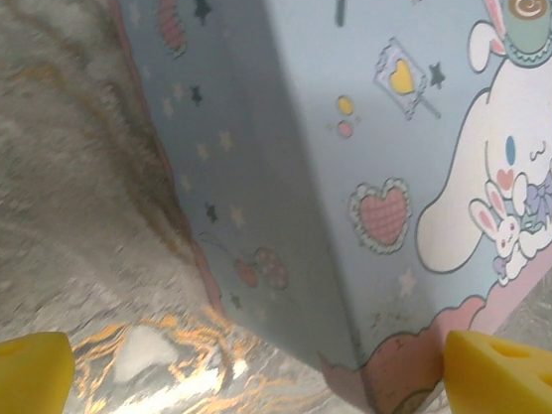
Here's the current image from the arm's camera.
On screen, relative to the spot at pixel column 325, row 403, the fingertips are higher.
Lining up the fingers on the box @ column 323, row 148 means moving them 0.012 meters right and 0.051 meters up.
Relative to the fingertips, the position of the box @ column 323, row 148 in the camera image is higher.
